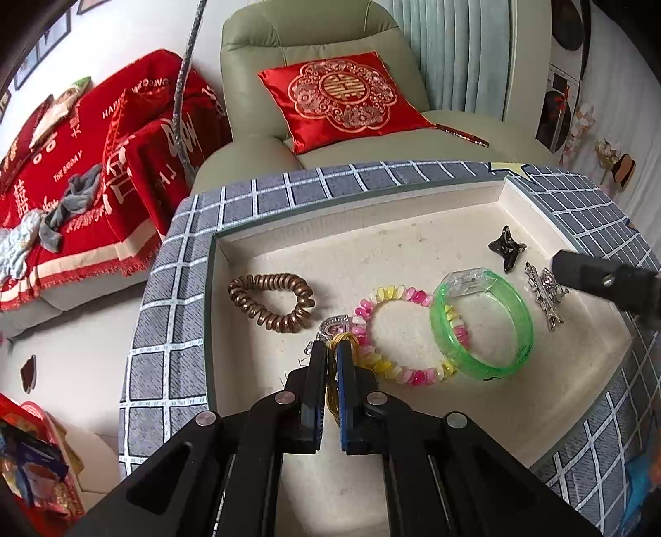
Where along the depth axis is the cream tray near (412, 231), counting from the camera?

205mm

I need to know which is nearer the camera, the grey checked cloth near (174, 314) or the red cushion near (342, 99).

the grey checked cloth

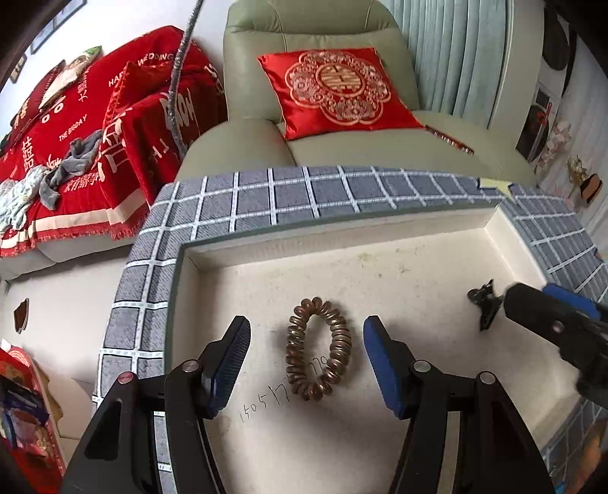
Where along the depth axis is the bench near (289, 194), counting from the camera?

234mm

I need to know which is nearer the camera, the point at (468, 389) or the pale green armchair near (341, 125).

the point at (468, 389)

